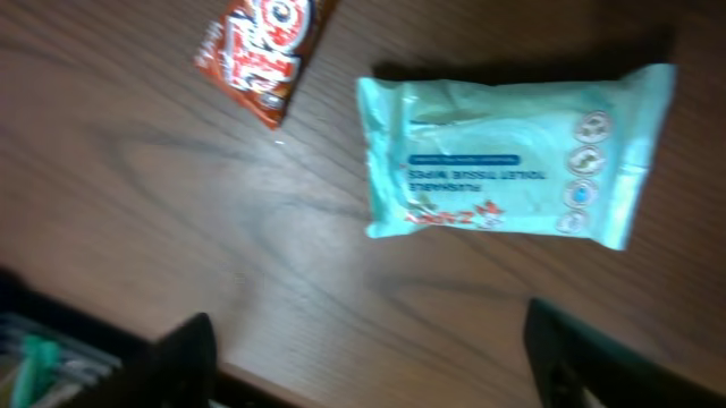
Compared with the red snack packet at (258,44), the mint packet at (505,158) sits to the right in the photo.
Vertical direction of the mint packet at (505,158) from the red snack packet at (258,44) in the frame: down
